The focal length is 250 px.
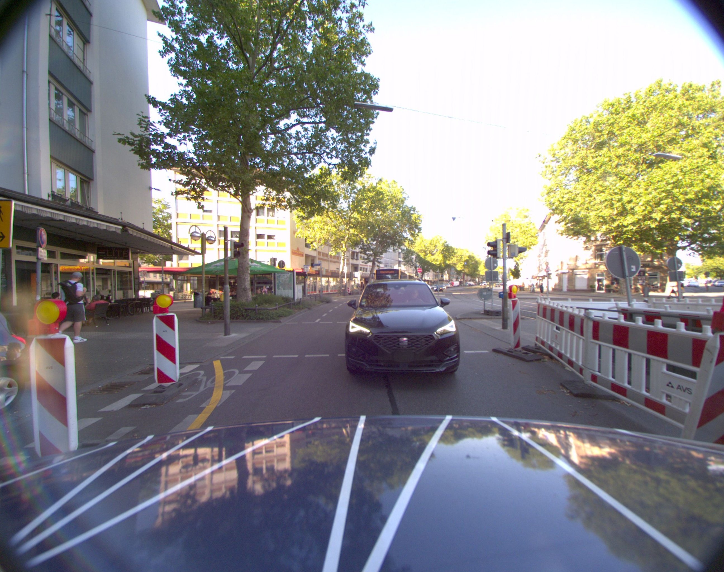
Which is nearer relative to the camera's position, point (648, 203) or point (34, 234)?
point (34, 234)

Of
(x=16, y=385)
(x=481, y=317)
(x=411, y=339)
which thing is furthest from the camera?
(x=481, y=317)

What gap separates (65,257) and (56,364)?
45.1 feet

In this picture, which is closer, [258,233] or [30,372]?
[30,372]

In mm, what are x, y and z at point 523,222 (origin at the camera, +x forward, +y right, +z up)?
(50603, 31882, 13230)

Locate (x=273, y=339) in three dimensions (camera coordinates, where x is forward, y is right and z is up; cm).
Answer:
(786, -278, -158)

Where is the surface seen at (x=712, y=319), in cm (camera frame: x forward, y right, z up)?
(420, 576, -51)

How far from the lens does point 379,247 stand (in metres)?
50.3

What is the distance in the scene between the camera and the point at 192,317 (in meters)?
13.0

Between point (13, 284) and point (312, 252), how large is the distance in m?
32.0

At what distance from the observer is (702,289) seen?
39.8m

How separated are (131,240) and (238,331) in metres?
6.79

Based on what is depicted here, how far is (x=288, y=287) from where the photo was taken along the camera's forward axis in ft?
54.8

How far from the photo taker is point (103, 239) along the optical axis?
10.6 m

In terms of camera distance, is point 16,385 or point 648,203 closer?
point 16,385

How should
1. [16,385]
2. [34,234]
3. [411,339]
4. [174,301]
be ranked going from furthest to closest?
1. [174,301]
2. [34,234]
3. [411,339]
4. [16,385]

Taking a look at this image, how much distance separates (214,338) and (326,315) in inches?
235

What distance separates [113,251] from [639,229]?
4234 cm

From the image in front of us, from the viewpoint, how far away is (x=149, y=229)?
619 inches

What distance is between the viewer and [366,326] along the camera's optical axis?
13.1ft

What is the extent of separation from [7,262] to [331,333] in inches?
409

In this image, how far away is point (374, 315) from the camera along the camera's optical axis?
4.69m

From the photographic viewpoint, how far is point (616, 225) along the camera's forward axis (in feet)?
83.8
